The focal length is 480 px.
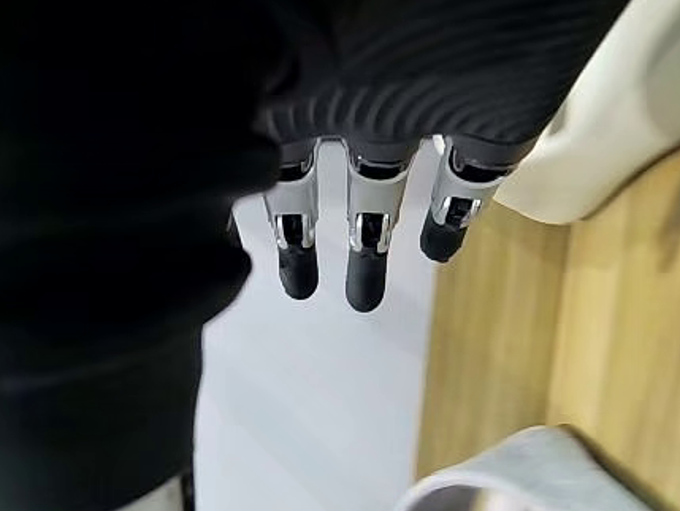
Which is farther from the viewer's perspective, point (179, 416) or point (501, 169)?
point (501, 169)

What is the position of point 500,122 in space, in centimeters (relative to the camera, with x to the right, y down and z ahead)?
(2.9, -2.4, 9.2)

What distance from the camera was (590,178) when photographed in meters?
0.244

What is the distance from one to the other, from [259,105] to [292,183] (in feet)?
0.247

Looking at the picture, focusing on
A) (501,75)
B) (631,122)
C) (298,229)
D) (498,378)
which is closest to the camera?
(501,75)

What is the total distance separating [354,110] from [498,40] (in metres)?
0.023

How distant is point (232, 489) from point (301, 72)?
41.8cm

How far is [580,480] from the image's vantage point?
0.170m

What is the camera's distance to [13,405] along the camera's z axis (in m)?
0.045

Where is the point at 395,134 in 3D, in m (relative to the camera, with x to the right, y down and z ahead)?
(0.010, -0.021, 0.090)

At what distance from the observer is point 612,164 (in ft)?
0.750

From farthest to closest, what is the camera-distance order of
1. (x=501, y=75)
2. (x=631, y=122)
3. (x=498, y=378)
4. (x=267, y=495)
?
(x=267, y=495)
(x=498, y=378)
(x=631, y=122)
(x=501, y=75)

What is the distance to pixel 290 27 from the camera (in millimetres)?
54

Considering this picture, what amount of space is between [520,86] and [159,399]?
0.072 m

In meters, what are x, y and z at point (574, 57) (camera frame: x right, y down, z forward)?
(0.036, -0.030, 0.078)

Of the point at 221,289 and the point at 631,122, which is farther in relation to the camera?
the point at 631,122

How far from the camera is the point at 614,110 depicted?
19.9cm

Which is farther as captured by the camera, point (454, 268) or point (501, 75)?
point (454, 268)

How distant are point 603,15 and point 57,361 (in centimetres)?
8.1

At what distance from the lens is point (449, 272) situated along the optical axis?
0.323 metres

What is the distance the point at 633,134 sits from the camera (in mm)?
207

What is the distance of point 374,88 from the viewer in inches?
2.95

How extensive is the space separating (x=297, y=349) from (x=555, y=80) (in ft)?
1.104
